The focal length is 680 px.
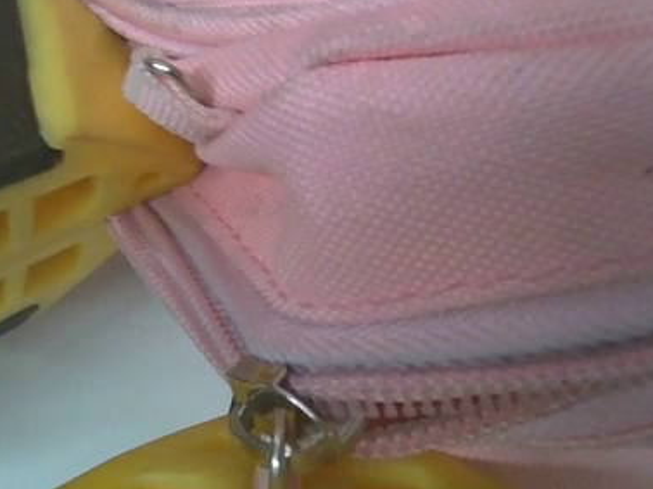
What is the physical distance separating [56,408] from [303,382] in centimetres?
9.4

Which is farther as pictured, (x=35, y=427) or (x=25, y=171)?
(x=35, y=427)

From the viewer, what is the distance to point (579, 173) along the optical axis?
0.242ft

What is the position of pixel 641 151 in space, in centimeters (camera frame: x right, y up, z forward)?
(3.2, 1.0, 7.3)

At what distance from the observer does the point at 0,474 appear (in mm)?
146

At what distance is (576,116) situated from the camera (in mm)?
73

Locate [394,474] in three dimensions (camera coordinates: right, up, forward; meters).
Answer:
(0.007, -0.024, 0.074)

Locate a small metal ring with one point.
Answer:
(159,71)

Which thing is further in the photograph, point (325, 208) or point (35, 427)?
point (35, 427)

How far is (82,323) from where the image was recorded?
16.3 centimetres

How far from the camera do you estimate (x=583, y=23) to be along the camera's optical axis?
0.239 ft

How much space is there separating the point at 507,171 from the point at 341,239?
20 mm

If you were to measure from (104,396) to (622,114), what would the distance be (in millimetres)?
123

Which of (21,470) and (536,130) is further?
(21,470)

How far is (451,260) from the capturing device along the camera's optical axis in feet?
0.259

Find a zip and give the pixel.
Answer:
(570, 417)

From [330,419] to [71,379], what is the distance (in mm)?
95

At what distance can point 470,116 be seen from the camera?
7.5cm

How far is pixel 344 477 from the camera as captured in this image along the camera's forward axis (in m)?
0.074
